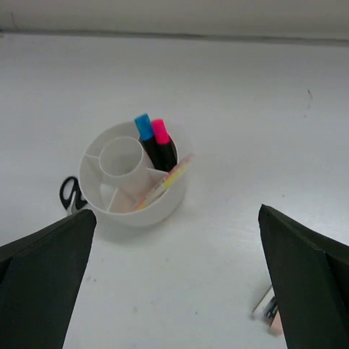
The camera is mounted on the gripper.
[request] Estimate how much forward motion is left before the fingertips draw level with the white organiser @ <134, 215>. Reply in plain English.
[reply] Around 12.4 cm forward.
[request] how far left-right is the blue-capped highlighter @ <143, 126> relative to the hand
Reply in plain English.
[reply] 5.4 cm to the left, more or less.
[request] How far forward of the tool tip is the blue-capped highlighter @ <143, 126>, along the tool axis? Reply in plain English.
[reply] Around 23.7 cm forward.
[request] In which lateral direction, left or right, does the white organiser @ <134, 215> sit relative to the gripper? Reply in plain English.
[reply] Confirmed: left.
